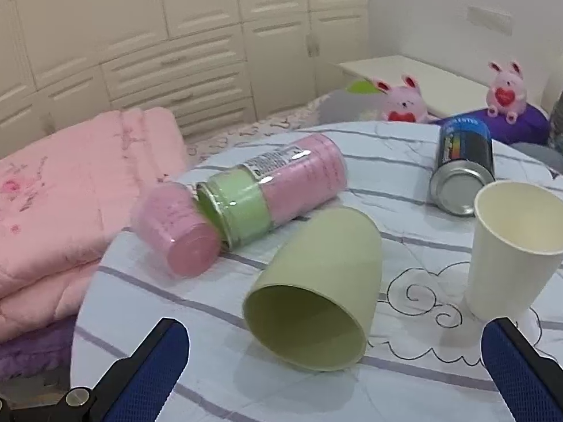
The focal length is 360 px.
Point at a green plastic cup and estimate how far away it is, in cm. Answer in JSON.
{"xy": [318, 290], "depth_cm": 18.4}
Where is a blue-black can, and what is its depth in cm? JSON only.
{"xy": [462, 169], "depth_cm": 30.4}
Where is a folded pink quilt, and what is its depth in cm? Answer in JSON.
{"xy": [36, 226], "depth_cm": 62.4}
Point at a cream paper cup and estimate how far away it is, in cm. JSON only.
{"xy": [519, 258], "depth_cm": 18.0}
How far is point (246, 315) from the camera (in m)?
0.216
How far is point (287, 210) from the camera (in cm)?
31.6
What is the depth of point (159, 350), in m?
0.088
